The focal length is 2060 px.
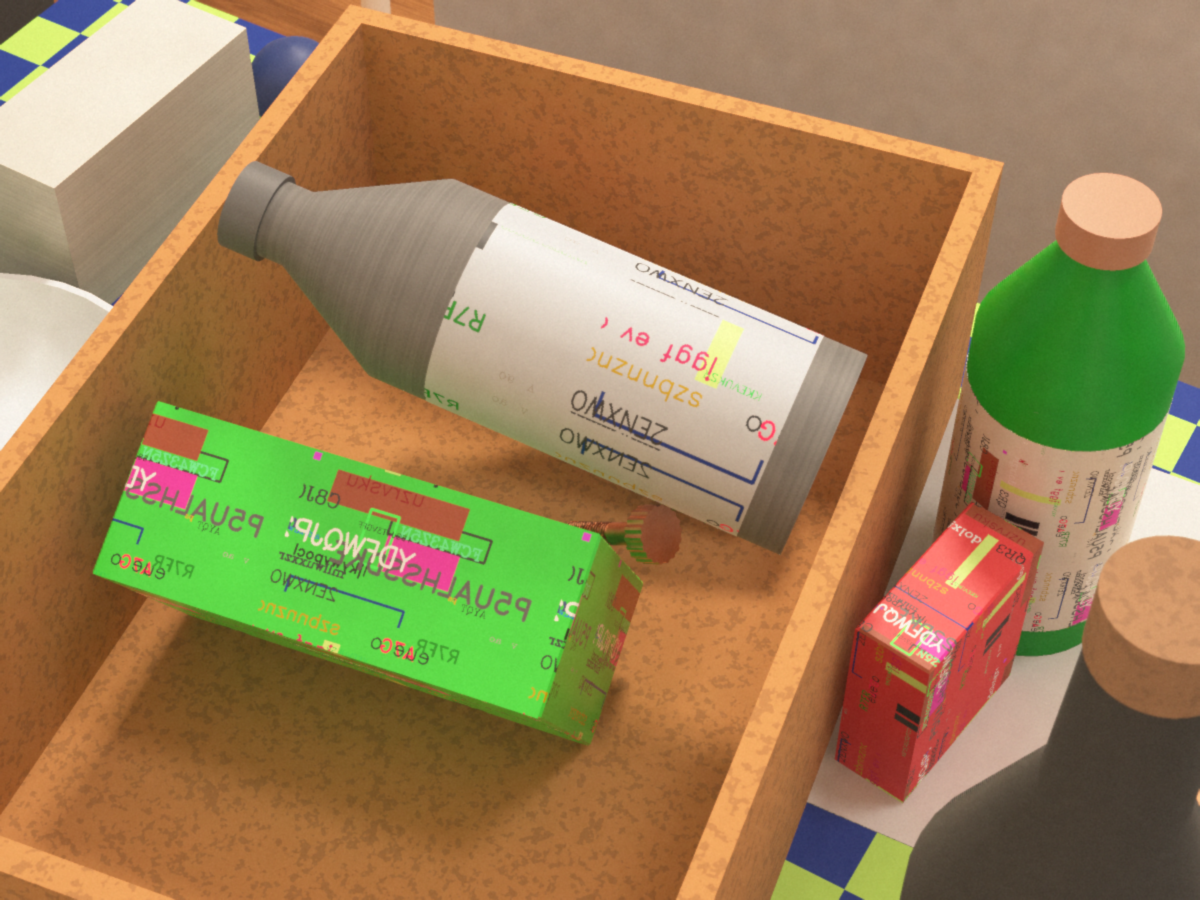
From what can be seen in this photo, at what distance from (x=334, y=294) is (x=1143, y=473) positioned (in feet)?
0.894

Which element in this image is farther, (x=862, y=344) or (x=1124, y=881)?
(x=862, y=344)

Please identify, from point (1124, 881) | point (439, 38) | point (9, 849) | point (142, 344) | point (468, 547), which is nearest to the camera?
point (1124, 881)

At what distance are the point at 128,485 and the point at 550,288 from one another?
0.515ft

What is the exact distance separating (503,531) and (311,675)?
0.124 m

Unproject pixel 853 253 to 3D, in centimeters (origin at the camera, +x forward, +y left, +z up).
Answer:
(78.5, -9.7, 7.5)

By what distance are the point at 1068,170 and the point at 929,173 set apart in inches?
17.87

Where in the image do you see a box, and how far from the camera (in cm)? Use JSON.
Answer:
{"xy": [373, 571], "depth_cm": 65.1}

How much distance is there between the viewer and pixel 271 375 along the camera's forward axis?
80.6cm

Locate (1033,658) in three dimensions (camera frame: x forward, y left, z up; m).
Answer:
(0.741, -0.156, -0.075)

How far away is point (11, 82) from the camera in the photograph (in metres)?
0.961

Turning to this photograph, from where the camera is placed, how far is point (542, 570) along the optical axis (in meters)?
0.641

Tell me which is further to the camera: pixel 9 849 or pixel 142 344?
pixel 142 344

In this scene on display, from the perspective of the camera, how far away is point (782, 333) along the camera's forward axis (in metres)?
0.639

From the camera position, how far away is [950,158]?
742 mm

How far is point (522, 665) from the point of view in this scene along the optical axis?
2.084 ft

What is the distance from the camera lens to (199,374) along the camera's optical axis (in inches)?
29.30

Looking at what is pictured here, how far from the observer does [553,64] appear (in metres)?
0.778
